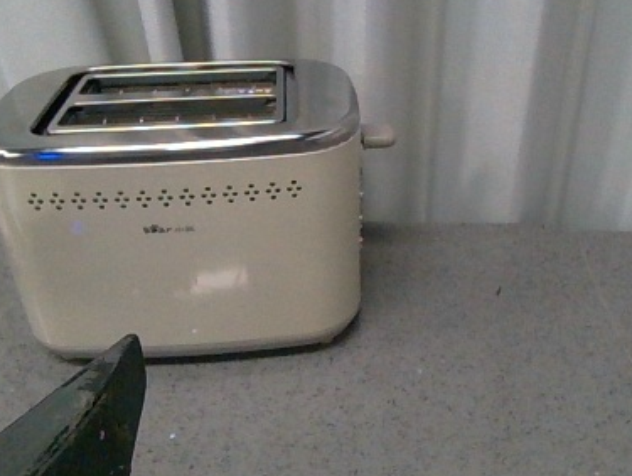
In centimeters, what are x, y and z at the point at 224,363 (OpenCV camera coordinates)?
(-6.8, 9.4, 51.3)

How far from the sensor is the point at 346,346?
1.706 ft

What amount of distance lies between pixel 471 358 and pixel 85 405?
44.9 cm

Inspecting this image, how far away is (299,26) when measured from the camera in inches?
24.64

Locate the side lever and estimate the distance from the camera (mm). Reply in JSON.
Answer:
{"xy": [378, 134], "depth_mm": 516}

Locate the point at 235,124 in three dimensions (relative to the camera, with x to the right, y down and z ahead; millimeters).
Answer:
(-51, -73, 427)

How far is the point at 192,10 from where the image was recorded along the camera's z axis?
0.604 metres

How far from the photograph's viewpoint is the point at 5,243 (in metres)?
0.461

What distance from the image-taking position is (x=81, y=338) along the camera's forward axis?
49.2 cm

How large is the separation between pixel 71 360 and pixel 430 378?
27.0 cm

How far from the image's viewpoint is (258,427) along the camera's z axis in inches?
18.12

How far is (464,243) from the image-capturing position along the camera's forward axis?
2.082 feet

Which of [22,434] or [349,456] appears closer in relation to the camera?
[22,434]

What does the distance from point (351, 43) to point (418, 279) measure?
0.718 feet

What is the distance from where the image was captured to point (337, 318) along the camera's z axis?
50.3 centimetres

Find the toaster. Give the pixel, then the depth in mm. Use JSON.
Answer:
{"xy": [174, 211], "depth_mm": 431}

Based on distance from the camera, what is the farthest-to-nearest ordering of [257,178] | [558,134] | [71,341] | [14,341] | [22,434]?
[558,134]
[14,341]
[71,341]
[257,178]
[22,434]

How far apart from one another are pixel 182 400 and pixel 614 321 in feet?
1.114

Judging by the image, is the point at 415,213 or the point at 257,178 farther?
the point at 415,213
